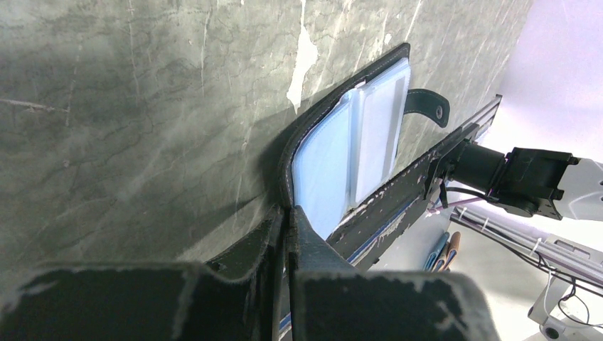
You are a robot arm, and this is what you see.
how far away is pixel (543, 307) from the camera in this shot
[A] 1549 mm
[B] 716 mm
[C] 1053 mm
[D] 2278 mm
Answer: B
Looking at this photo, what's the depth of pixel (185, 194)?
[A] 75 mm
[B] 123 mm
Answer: B
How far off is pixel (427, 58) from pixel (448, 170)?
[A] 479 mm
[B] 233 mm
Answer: B
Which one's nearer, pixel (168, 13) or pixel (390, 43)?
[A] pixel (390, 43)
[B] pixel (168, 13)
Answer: B
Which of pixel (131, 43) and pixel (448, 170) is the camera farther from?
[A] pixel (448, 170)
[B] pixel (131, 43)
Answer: A
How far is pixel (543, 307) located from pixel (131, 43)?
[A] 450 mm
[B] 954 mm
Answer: B
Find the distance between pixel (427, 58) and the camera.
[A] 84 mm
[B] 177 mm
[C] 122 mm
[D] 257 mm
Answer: D
